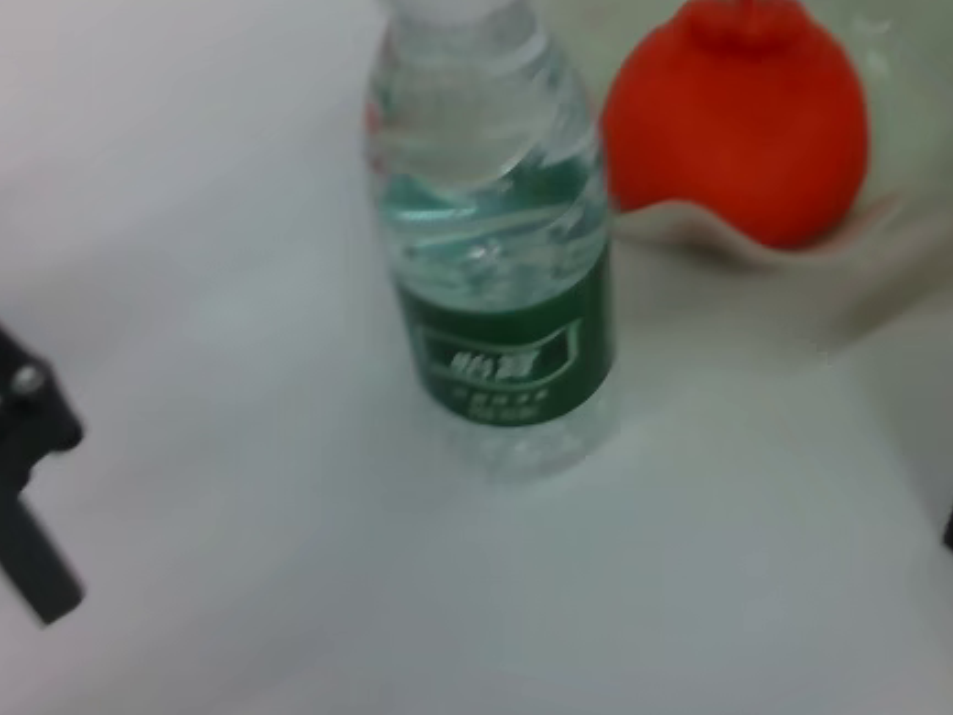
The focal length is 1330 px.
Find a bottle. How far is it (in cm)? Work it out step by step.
Position in the image: (480, 128)
Edges: (373, 193), (599, 148)
Size in pixels = sqrt((599 - 373)**2 + (193 - 148)**2) = 230 px
True size ~ 5.5 cm
Distance from the camera = focal length * true size / size in pixels = 1330 * 5.5 / 230 = 31.8 cm
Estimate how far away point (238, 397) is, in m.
0.419
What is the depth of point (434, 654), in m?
0.366
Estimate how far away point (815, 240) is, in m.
0.441
